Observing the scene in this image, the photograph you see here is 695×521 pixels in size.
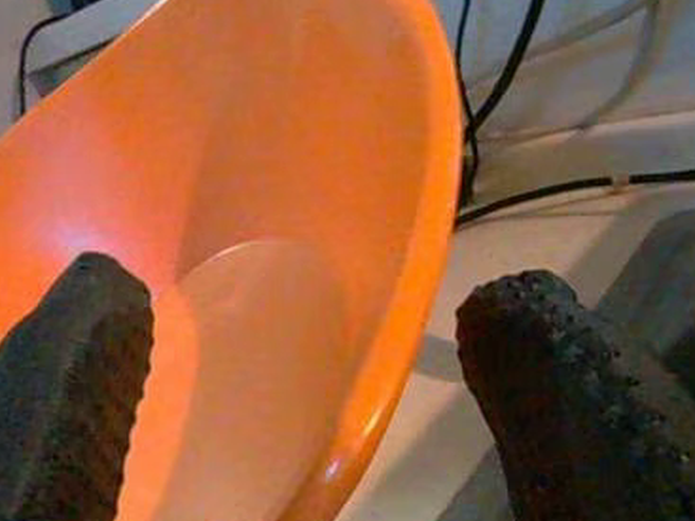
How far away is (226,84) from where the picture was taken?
0.661ft

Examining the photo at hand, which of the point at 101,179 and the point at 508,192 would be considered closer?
the point at 101,179

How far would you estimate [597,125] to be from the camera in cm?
48.2

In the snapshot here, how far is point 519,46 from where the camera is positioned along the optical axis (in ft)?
1.35

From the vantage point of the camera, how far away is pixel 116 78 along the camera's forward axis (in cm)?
22.1

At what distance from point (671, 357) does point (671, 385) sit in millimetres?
265

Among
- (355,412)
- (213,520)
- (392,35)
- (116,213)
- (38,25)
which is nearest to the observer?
(355,412)

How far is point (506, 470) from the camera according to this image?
9.6cm

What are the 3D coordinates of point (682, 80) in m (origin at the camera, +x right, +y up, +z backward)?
(0.186, 0.101, -0.444)

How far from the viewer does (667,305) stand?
1.132 ft

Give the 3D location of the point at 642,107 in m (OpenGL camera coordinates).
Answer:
(0.172, 0.090, -0.462)

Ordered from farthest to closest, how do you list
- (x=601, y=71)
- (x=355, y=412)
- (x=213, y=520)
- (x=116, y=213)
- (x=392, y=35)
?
(x=601, y=71), (x=116, y=213), (x=213, y=520), (x=392, y=35), (x=355, y=412)

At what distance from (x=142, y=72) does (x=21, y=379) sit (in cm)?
16.6

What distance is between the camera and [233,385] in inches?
7.09

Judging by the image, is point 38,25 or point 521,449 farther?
point 38,25

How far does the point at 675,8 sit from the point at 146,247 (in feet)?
1.10

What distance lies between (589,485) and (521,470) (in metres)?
0.02

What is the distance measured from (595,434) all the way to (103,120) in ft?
0.62

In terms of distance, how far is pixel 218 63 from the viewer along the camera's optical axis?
20.3cm

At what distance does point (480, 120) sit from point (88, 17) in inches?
17.28

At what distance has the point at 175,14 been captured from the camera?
20.8 cm

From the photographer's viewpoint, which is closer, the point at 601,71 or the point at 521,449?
the point at 521,449

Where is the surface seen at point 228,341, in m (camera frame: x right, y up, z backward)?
(-0.031, -0.021, -0.189)
